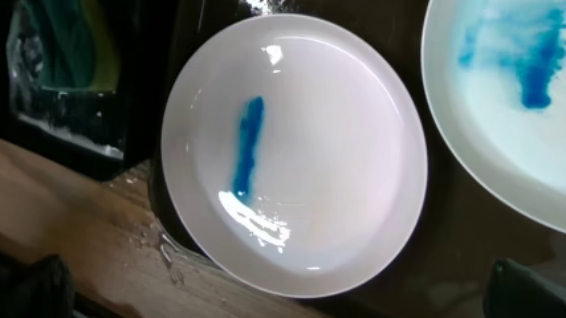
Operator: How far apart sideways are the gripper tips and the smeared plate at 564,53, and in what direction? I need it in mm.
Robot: right: 151 millimetres
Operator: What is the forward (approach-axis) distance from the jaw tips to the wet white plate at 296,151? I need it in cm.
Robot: 18.6 centimetres
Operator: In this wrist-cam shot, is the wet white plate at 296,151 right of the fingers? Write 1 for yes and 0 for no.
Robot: 1
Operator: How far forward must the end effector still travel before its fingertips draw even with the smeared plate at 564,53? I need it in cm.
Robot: 15.0 centimetres
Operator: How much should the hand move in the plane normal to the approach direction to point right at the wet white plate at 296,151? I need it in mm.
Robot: right: 11 millimetres, down: 71 millimetres
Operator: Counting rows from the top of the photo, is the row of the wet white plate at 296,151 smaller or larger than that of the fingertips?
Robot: smaller
